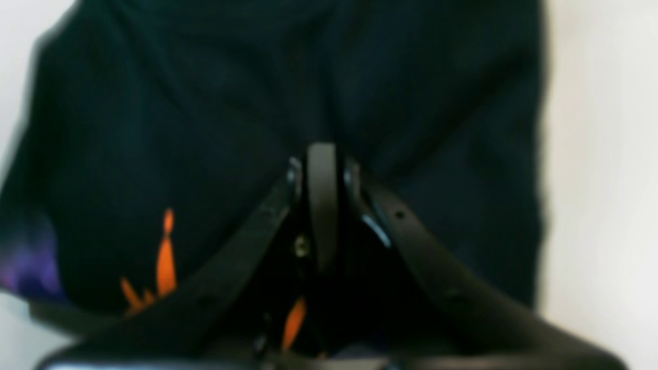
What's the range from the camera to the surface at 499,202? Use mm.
126 mm
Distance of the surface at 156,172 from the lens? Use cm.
14.6 cm
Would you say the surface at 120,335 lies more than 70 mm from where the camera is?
no
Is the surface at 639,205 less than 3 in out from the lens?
no
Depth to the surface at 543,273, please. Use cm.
12.0 cm
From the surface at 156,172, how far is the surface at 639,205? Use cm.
21.1 cm
